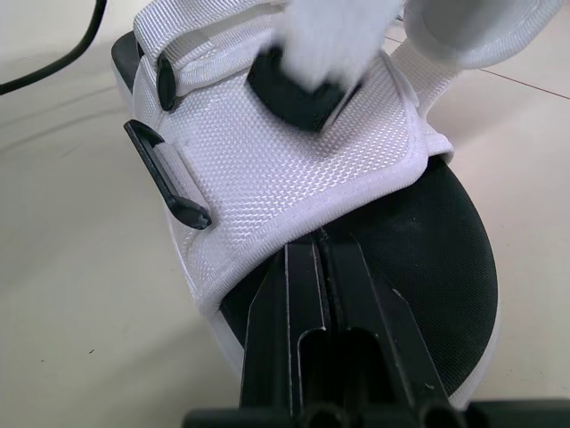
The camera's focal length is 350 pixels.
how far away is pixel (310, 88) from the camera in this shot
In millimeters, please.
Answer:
85 mm
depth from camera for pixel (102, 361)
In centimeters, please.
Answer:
10.6 cm
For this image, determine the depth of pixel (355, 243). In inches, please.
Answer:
3.0 in
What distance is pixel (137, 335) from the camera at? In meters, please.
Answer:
0.109 m
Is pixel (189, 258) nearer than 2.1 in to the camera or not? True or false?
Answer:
false
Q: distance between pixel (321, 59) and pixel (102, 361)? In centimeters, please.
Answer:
10.6 cm
